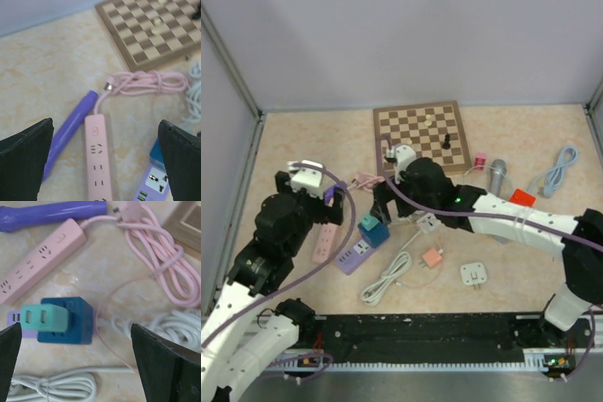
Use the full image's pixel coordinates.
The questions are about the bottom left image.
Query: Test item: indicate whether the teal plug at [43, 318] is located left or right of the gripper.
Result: left
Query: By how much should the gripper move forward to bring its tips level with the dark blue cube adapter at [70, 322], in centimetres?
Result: 4.3
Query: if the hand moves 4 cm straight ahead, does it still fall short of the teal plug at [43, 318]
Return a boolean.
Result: False
